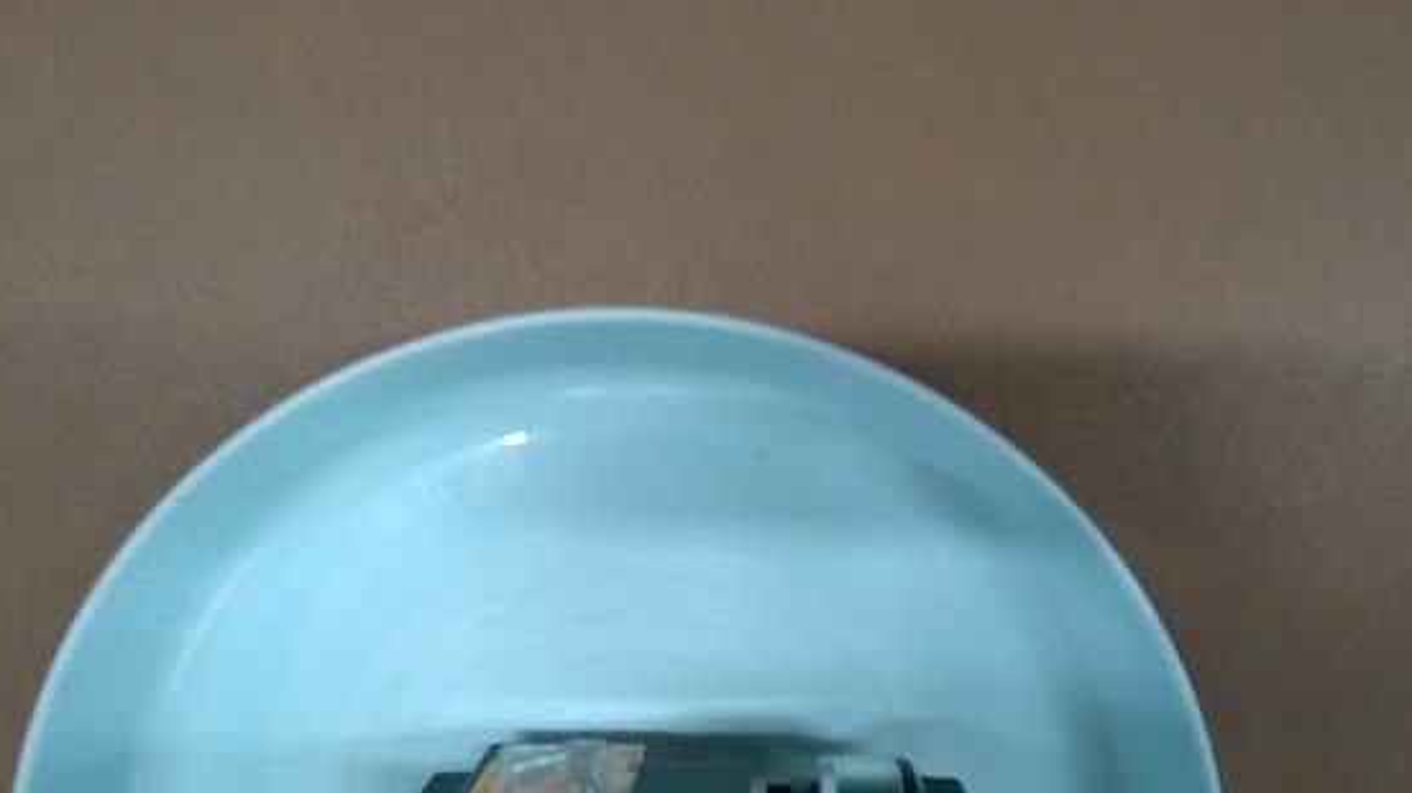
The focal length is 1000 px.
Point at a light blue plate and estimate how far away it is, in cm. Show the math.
Location: (661, 523)
Endpoints: (70, 632), (1165, 634)
Apparent size = √((1165 - 70)² + (634 - 632)²) = 1095 px
Physical size ≈ 16.5 cm
Depth = focal length × physical size / apparent size = 1000 × 16.5 / 1095 = 15.1 cm
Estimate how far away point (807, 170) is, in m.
0.161
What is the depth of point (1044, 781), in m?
0.165
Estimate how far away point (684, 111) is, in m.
0.160
